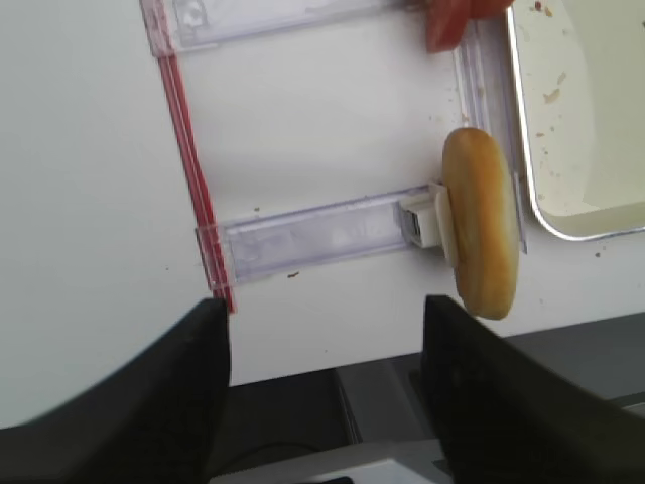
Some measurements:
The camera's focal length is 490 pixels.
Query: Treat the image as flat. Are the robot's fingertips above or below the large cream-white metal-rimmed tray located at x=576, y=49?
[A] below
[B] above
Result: [A]
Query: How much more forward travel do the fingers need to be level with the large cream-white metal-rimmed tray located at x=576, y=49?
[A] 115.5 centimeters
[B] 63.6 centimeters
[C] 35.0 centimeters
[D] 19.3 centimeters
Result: [D]
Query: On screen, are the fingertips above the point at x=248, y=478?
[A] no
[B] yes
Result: [B]
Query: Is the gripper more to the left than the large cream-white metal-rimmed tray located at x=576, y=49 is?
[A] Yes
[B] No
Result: [A]
